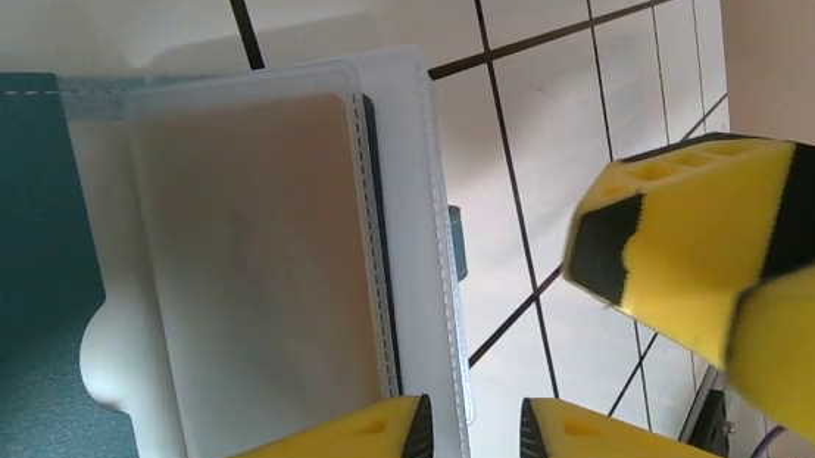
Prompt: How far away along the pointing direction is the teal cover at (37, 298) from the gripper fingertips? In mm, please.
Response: 10 millimetres

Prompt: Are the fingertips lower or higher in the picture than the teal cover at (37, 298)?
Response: Lower

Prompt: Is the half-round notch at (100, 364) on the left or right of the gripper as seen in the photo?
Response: Left

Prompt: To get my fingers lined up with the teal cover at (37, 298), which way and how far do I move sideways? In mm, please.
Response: 73 millimetres to the left

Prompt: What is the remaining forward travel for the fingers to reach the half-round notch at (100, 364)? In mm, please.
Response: 13 millimetres

